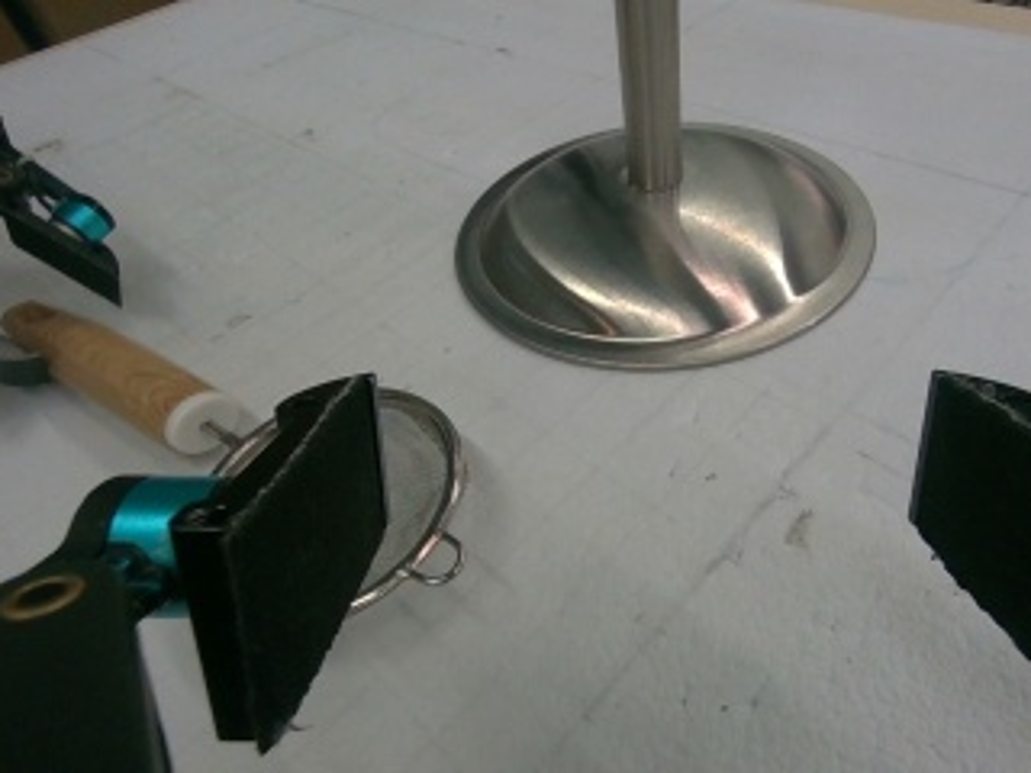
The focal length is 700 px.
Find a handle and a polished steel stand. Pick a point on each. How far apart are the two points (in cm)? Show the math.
Handle: at (104, 365), depth ≈ 21.0 cm
Polished steel stand: at (668, 243), depth ≈ 23.0 cm
Difference across the image ≈ 17.7 cm
Depth difference = 23.0 - 21.0 = 2.0 cm
Straight-line distance = √(difference across the image² + depth difference²) = √(17.7² + 2.0²) = 17.8 cm
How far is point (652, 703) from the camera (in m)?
0.14
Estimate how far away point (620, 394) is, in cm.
19.7
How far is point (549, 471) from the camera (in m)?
0.18
